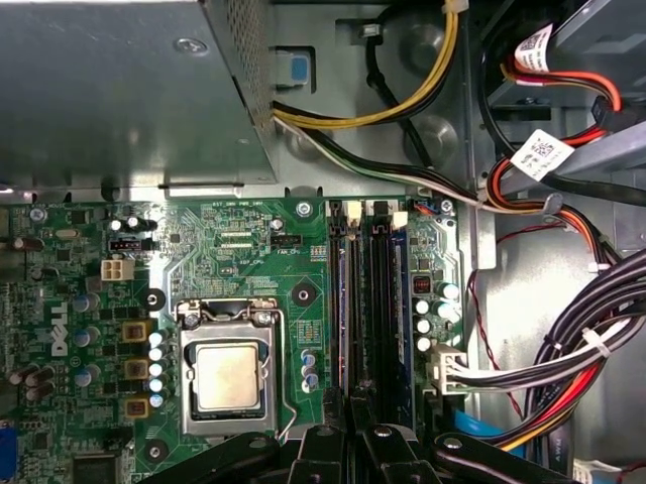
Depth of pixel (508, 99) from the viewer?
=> About 20.2 centimetres from the camera.
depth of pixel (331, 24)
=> 21.8 centimetres, roughly.
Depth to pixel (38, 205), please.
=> Estimated at 20.0 centimetres.
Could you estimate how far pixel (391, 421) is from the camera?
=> Maybe 18.8 centimetres.
